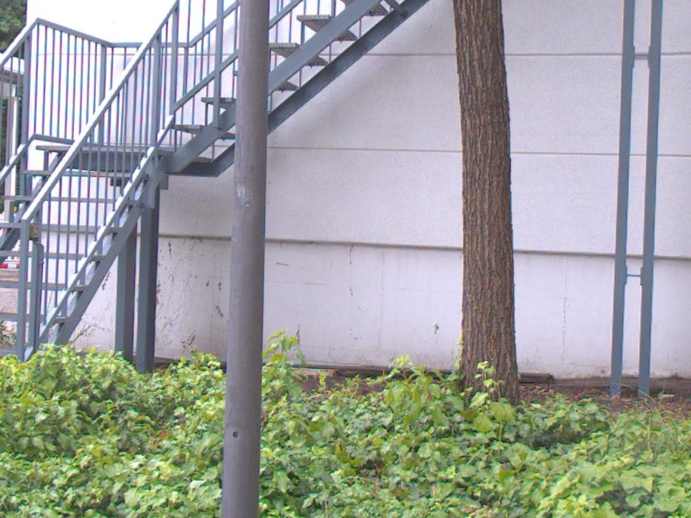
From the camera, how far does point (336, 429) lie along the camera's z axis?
4.95 m

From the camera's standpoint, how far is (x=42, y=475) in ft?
14.4

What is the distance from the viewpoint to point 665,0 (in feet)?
28.1

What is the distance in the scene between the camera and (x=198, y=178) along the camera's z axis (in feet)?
33.2

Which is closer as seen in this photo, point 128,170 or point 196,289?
point 128,170

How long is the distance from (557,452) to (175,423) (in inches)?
91.8

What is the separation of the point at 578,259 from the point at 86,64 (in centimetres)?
458

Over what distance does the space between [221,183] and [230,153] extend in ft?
0.86

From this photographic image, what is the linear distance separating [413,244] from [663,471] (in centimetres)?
568

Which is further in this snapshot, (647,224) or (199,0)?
(199,0)

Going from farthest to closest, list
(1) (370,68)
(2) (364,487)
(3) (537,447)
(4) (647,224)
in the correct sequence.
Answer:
(1) (370,68)
(4) (647,224)
(3) (537,447)
(2) (364,487)

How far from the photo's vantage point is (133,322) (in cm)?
975

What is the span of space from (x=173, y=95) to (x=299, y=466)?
6550 mm

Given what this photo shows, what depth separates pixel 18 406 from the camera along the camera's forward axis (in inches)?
210

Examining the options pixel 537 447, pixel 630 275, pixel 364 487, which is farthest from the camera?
pixel 630 275

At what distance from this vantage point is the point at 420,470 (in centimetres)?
480

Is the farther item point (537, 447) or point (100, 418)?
point (100, 418)

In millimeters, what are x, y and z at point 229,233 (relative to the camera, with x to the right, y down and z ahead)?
(-1001, -210, 10305)

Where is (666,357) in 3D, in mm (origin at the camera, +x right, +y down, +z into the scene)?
(2489, 728, 9367)

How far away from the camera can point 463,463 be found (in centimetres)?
472

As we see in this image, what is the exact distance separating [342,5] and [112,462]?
5997 mm

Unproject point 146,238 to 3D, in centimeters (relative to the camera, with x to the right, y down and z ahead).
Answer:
(-175, -17, 1046)

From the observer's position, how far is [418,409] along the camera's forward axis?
4.90 meters
